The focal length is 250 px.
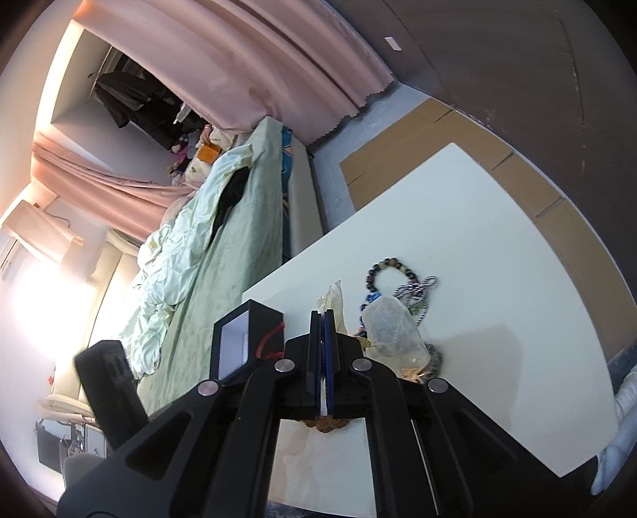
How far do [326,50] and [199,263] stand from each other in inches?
54.88

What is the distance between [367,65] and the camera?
46.78 inches

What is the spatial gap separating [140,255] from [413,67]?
2.116 meters

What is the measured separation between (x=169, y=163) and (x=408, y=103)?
7.646 ft

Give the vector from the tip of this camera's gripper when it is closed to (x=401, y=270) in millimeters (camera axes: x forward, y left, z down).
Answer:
(115, -85, -21)

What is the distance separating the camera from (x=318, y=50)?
1.093 metres

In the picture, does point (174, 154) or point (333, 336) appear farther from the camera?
point (174, 154)

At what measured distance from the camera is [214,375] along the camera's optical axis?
1.012 feet

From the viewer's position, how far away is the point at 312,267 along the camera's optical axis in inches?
14.12

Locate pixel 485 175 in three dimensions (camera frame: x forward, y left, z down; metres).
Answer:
(0.212, -0.180, -0.087)

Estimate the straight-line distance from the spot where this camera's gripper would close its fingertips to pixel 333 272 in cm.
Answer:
19.4

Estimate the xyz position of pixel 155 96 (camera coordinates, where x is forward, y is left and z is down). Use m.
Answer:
(1.572, 1.564, -1.525)

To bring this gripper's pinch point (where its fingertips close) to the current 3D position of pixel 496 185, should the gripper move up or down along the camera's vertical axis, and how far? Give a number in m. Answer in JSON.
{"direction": "up", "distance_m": 0.109}

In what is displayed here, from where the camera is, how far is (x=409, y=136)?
1.045 meters

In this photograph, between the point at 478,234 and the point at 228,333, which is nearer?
the point at 478,234

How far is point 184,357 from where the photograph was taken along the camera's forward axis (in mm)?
558

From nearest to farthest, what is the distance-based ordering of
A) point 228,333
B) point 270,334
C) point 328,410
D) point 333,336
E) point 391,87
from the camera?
point 328,410
point 333,336
point 270,334
point 228,333
point 391,87

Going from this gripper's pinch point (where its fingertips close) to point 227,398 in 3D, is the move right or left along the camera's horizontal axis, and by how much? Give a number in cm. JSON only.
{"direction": "left", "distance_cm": 3.2}

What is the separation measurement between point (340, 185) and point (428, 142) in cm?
51.5

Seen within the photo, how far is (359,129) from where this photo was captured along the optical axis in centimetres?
141.7

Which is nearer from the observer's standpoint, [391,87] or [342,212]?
[342,212]

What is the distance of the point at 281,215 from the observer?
79.6 centimetres

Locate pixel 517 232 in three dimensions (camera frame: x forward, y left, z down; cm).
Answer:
(16.6, -17.9, -2.1)

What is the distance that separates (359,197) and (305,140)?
0.783 meters

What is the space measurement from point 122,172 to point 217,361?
2.258 metres

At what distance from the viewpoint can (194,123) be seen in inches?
93.72

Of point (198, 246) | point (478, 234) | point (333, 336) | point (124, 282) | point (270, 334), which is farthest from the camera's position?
point (124, 282)
